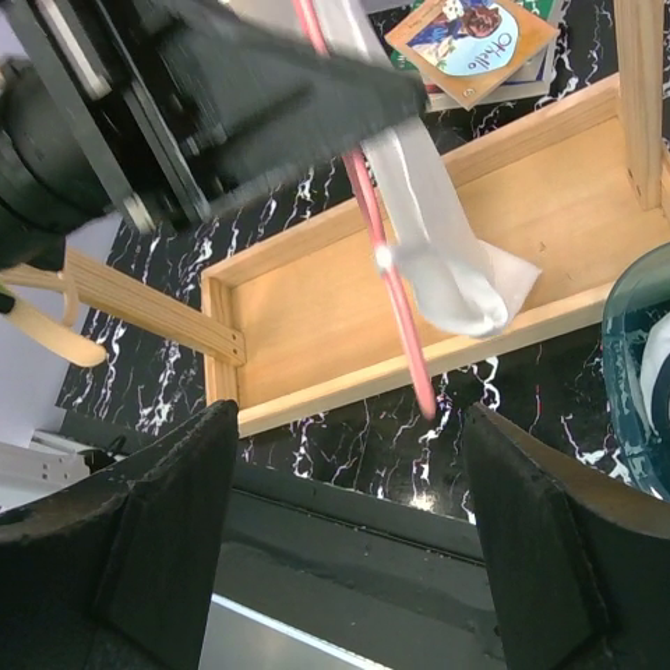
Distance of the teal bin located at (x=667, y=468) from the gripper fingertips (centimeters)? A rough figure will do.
41 centimeters
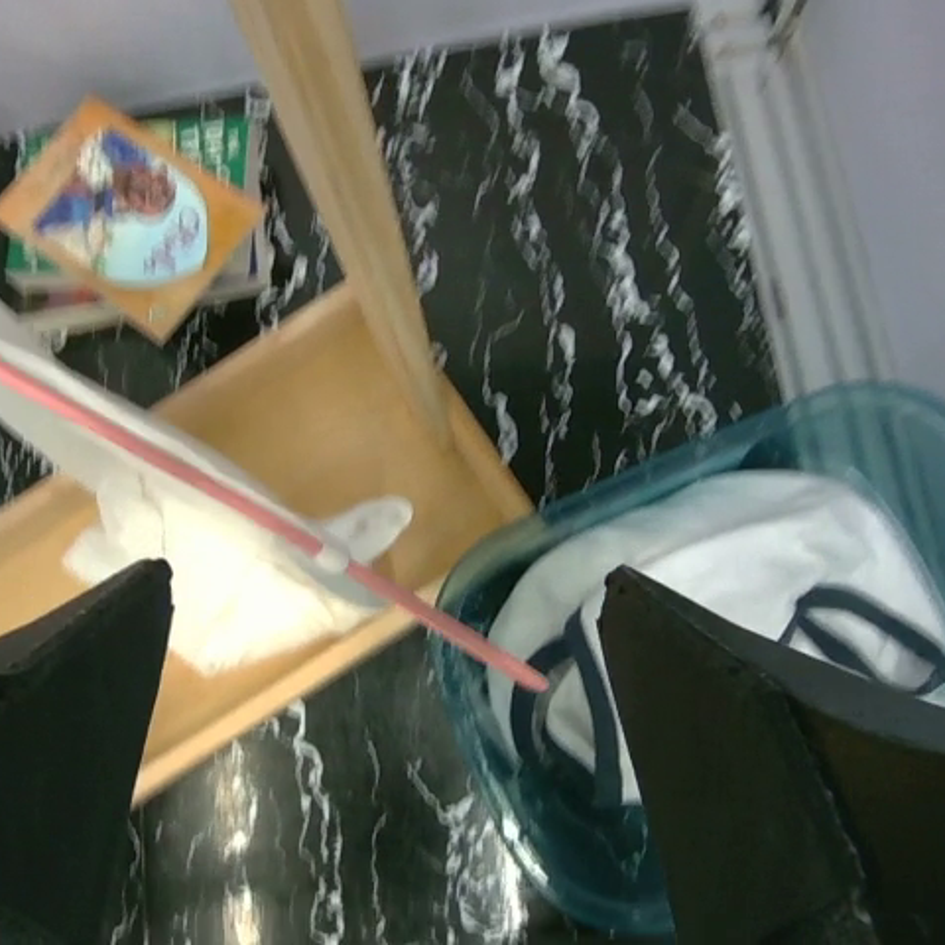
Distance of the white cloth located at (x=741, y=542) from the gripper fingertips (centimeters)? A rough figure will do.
38 centimeters
